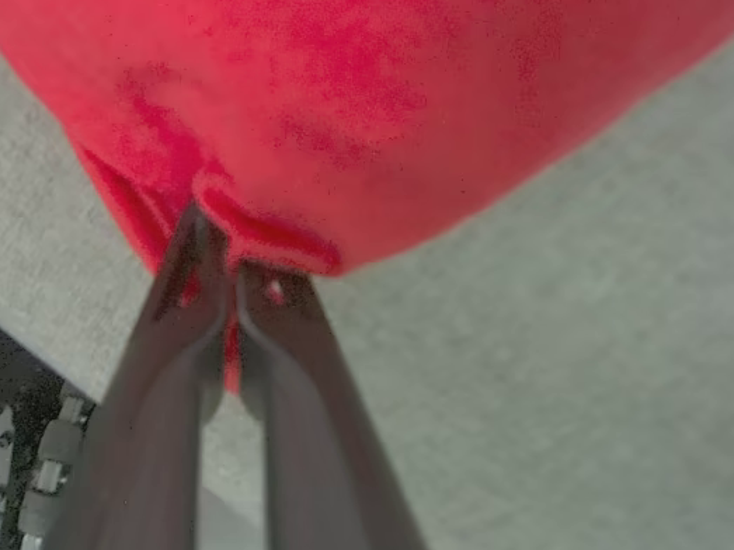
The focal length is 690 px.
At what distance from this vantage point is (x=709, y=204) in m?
0.145

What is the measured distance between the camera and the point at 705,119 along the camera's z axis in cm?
13.8

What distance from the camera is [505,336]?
16.1 cm

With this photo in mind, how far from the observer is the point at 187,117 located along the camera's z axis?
0.374 ft

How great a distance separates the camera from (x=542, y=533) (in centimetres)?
18.7

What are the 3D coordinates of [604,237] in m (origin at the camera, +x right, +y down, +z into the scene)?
(0.047, -0.008, 0.149)

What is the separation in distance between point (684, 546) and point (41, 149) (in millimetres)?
177

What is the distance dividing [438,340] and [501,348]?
14mm

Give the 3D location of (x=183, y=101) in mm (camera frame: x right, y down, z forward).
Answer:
(-31, -30, 113)

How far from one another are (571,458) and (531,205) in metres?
0.065

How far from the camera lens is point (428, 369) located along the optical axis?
6.49 inches

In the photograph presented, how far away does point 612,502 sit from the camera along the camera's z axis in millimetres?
182

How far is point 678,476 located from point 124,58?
0.153 meters

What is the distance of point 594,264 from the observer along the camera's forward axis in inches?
6.00

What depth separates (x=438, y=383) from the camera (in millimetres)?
167

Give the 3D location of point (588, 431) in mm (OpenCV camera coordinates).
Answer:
(49, 34, 173)

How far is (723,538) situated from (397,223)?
119mm
